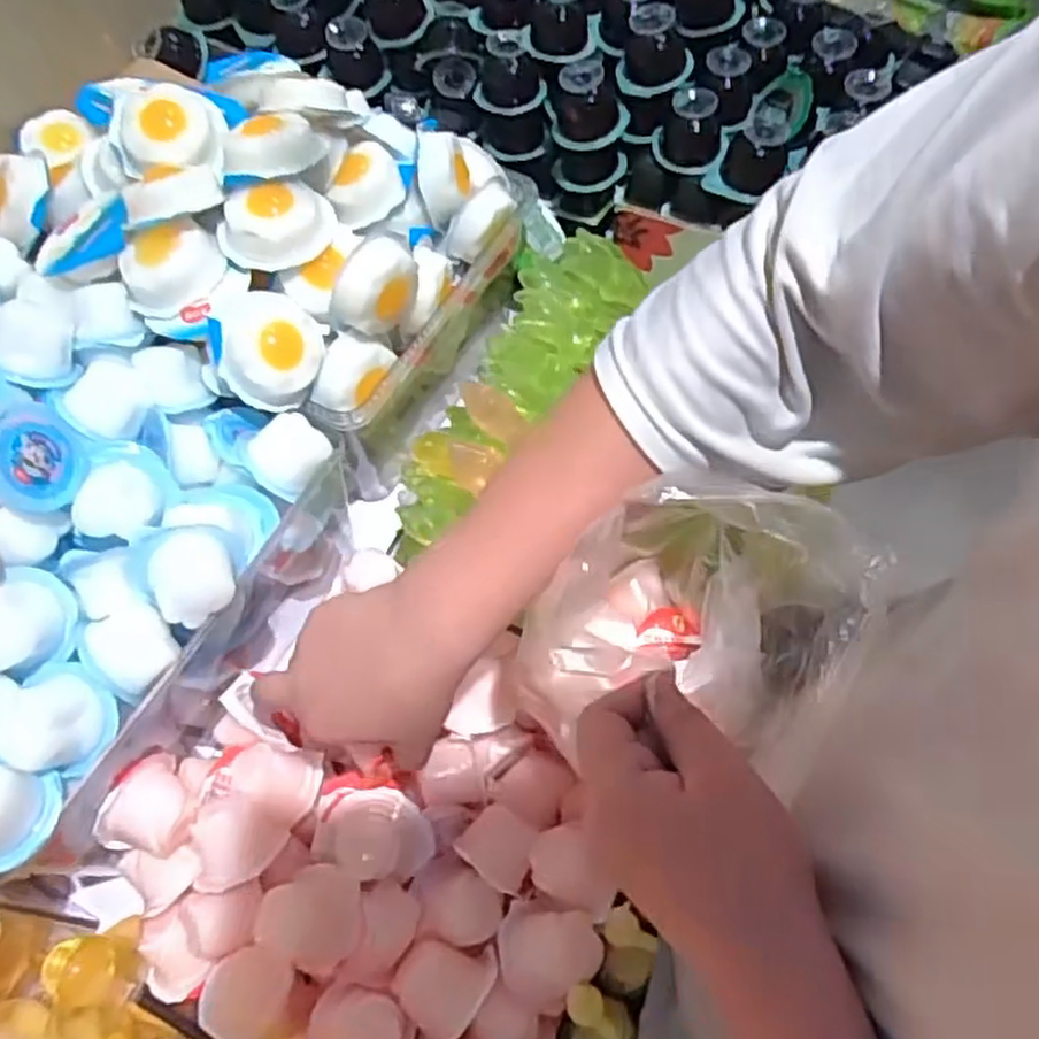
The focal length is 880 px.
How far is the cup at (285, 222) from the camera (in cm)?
54.6
